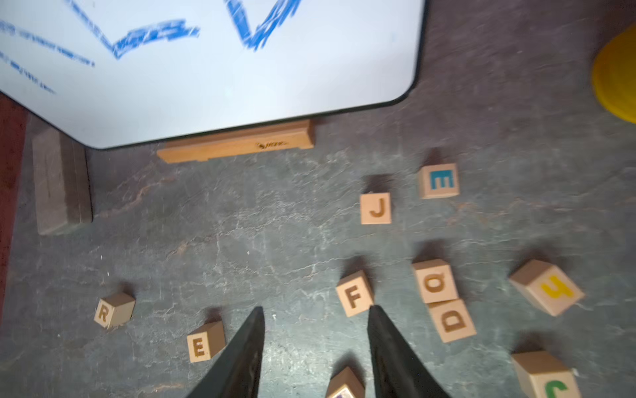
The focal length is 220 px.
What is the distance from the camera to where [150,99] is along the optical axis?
0.228 metres

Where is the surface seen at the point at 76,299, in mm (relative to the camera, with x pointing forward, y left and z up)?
(361, 386, -159)

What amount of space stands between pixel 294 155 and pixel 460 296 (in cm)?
23.5

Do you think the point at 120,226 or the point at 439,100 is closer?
the point at 439,100

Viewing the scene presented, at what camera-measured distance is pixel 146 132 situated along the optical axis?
10.64 inches

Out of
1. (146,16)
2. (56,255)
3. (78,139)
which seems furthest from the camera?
(56,255)

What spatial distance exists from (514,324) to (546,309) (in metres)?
0.038

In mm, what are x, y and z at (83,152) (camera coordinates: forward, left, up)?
(383, 398, 68)

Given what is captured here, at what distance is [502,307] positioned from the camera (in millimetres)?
218

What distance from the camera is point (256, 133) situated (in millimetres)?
240

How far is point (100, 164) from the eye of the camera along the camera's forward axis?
0.376m

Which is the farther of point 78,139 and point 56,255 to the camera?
point 56,255

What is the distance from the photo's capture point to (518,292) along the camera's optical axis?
215 millimetres

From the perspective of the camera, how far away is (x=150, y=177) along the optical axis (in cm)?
34.6

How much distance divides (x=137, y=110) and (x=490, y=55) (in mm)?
386

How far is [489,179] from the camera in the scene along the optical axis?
0.230 m

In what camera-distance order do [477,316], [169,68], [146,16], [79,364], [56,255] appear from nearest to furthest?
[146,16]
[169,68]
[477,316]
[79,364]
[56,255]

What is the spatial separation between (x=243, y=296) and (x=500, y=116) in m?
0.353

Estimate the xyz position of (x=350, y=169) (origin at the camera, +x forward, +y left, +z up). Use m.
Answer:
(0.268, -0.044, 0.028)

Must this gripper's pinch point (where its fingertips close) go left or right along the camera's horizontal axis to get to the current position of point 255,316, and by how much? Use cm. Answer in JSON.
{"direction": "left", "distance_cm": 2.3}

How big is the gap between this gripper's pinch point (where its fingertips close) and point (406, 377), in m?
0.043

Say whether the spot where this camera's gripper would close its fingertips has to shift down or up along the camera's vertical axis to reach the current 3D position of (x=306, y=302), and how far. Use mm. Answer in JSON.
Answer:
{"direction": "down", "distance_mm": 69}

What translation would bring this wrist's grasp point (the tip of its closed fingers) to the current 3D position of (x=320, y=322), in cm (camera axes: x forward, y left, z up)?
(16.5, -0.7, -8.9)

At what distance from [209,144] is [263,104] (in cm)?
7.9

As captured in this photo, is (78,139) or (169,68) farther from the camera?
(78,139)

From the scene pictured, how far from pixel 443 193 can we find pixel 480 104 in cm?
10.6

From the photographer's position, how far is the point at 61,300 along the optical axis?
0.369 metres
